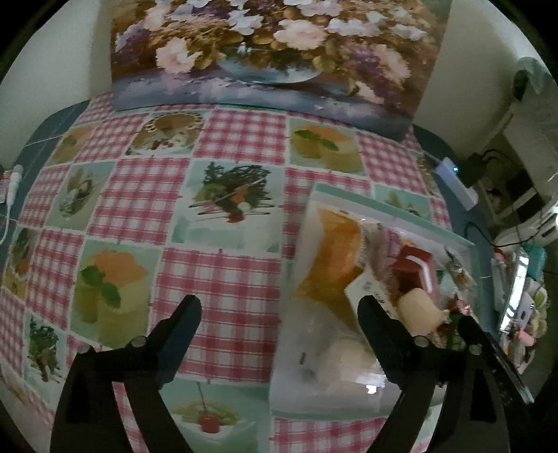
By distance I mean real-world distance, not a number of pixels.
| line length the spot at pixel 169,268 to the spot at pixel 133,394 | 0.167 m |
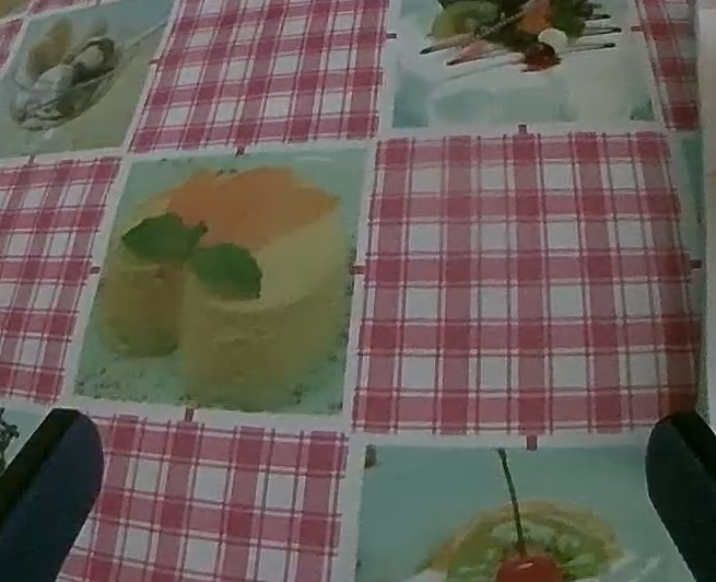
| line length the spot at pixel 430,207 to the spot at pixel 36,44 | 0.281 m |
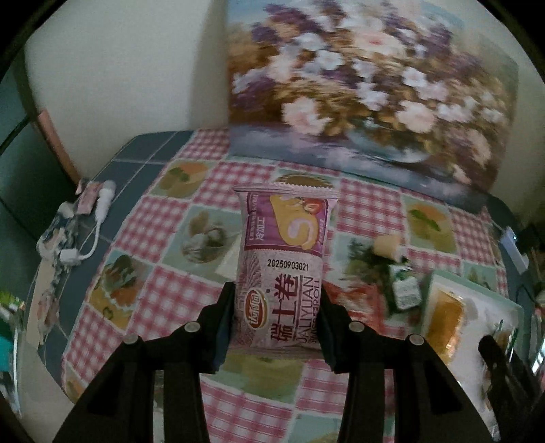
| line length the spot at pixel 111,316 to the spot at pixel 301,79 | 0.495 m |
